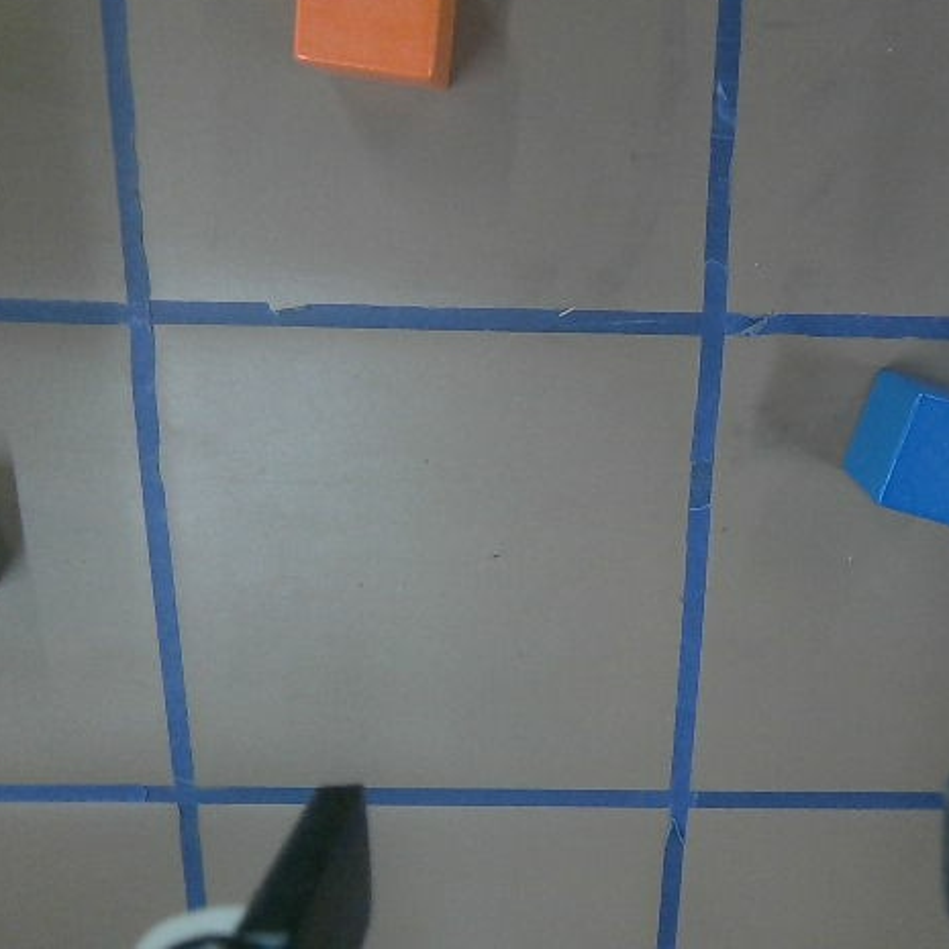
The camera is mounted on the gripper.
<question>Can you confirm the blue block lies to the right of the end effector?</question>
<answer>Yes.</answer>
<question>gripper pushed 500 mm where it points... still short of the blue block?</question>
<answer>No.</answer>
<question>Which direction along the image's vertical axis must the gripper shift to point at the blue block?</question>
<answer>Up.</answer>
